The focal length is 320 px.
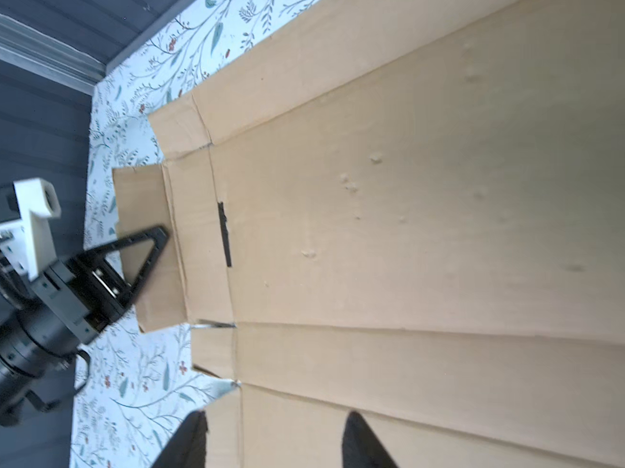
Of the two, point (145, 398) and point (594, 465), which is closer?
point (594, 465)

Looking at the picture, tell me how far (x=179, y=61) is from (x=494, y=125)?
1.177 feet

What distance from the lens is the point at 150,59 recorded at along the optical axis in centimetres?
42.9

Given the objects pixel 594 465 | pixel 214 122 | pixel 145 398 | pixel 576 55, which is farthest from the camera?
pixel 145 398

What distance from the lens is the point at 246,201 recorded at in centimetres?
28.3

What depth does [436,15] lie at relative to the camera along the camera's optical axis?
0.214 metres

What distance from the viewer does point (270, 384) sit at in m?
0.263

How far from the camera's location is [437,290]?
7.93 inches

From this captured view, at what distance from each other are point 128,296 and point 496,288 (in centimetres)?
28.1

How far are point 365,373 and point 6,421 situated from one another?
30.9 centimetres

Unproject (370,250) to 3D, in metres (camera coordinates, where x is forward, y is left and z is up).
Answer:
(0.226, -0.038, -0.011)

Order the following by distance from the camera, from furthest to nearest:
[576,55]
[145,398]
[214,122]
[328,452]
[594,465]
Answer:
[145,398], [214,122], [328,452], [576,55], [594,465]

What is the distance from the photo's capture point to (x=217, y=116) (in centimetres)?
28.3

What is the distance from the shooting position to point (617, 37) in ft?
0.565

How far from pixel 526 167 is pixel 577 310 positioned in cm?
7.0

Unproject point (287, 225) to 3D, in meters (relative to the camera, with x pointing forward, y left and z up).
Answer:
(0.261, 0.022, 0.006)

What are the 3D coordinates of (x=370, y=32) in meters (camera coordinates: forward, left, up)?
(0.227, -0.037, 0.127)

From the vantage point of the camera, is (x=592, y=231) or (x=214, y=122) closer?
(x=592, y=231)

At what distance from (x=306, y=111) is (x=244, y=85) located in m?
0.056

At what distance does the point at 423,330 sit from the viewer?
0.667 feet

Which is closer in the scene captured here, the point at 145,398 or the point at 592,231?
the point at 592,231

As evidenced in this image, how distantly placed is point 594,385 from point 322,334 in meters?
0.145

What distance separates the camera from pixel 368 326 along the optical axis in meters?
0.222
